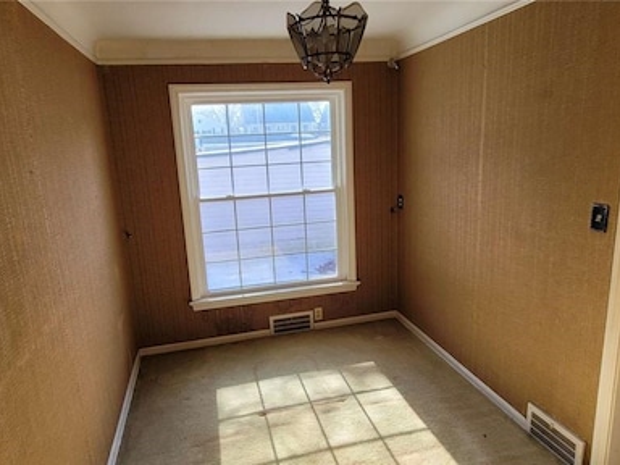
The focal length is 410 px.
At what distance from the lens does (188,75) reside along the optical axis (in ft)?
9.26

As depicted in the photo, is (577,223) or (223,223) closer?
(577,223)

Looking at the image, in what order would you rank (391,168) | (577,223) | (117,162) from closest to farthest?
(577,223) → (117,162) → (391,168)

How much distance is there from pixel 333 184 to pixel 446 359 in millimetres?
1541

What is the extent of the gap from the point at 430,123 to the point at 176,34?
1795 mm

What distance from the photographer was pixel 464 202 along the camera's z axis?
263 centimetres

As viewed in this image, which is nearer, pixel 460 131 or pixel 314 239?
pixel 460 131

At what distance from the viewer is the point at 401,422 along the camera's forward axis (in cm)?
232

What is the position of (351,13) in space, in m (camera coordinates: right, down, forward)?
(0.14, -0.79, 1.50)

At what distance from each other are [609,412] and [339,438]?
1220mm

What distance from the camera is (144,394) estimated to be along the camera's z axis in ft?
8.58

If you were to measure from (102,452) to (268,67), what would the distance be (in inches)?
100

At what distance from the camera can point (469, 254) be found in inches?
104

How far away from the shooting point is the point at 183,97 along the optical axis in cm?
288

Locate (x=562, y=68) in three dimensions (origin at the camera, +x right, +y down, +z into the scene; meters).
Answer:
(1.09, -0.71, 1.85)

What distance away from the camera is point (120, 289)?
265 cm

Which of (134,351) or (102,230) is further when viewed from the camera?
(134,351)

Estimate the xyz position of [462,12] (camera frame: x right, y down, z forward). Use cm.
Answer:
(87, -126, 241)

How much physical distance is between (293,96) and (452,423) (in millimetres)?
2381

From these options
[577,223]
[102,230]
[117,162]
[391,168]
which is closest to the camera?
[577,223]

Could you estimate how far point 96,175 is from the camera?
89.2 inches

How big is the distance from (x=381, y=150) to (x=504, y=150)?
3.97 ft

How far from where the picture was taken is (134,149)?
2.83 metres
